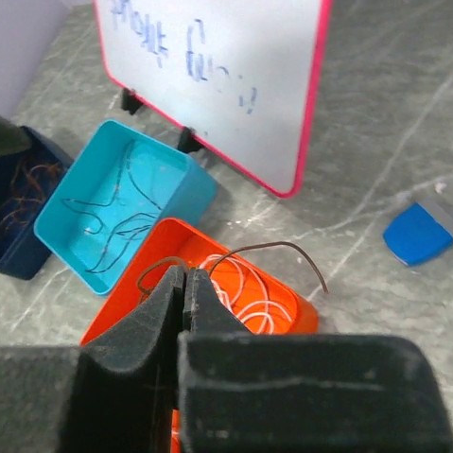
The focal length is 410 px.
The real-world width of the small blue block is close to 52 millimeters.
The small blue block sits 337 millimeters from the camera.
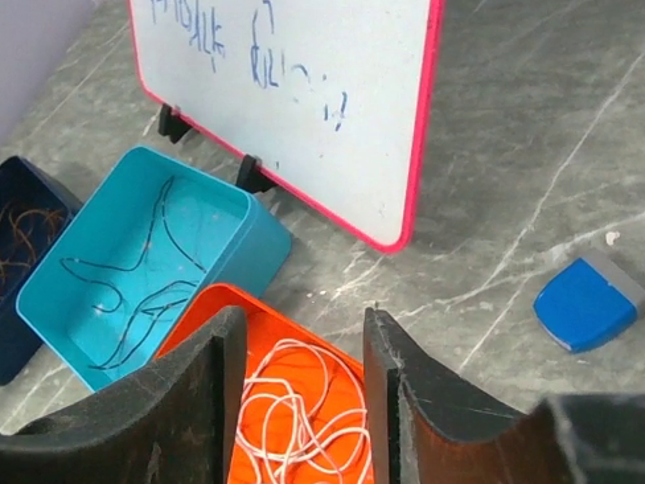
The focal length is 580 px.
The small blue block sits 318 millimeters from the camera.
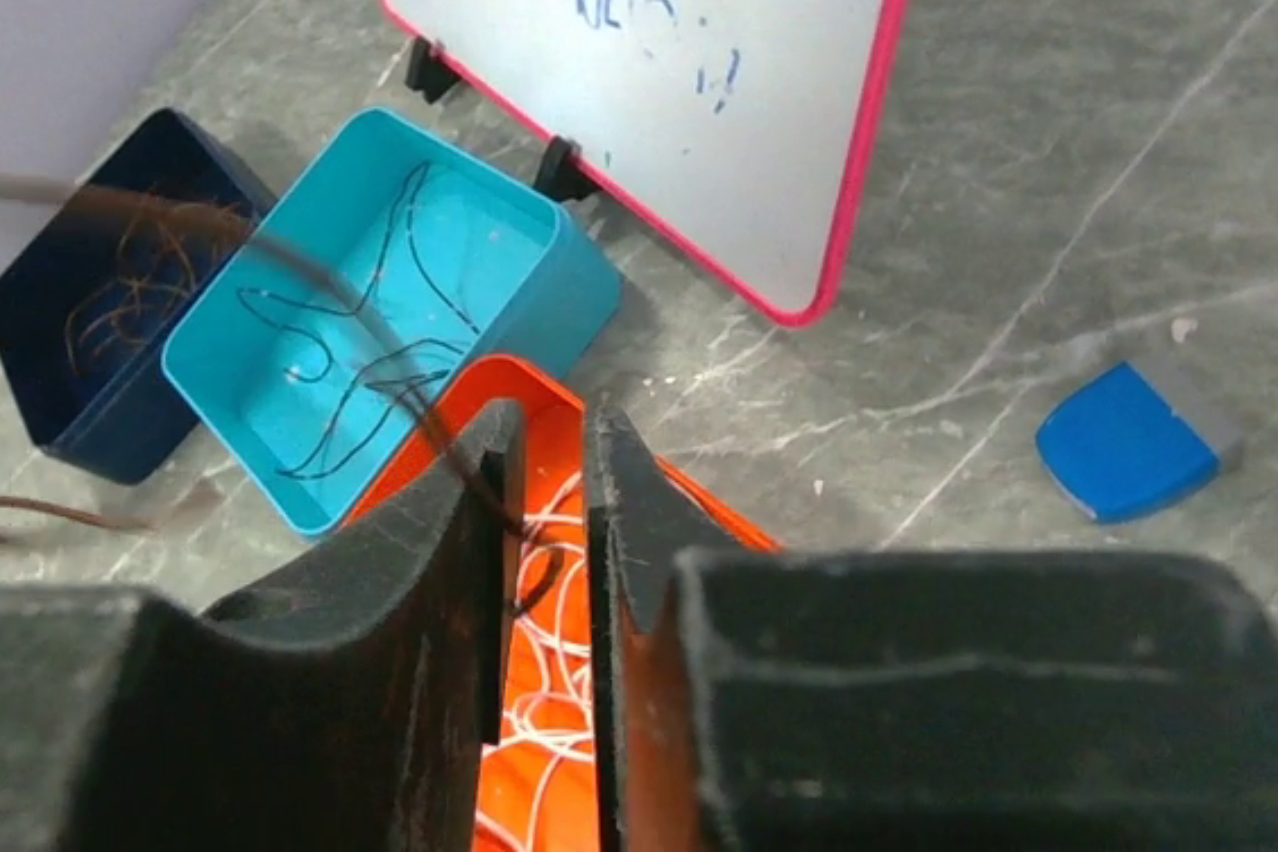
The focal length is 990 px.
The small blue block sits 317 millimeters from the camera.
